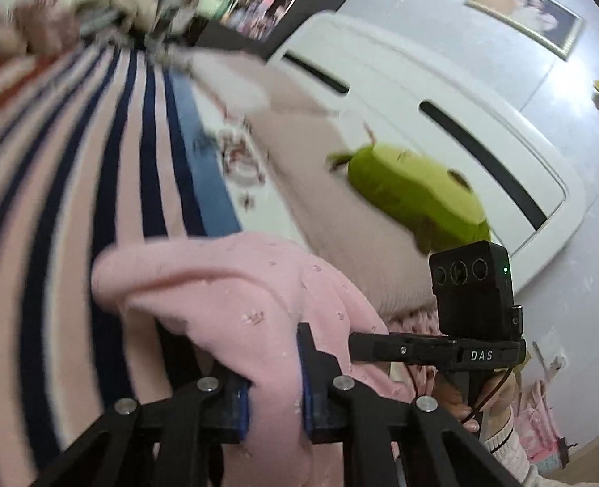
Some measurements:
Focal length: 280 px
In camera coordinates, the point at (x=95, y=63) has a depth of 548mm.
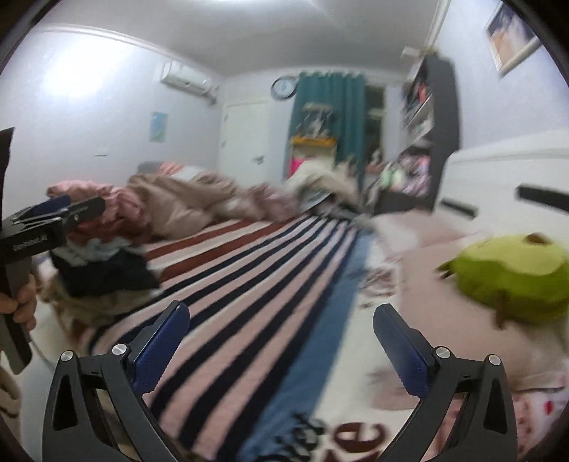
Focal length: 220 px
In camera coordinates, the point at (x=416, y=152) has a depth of 1928mm.
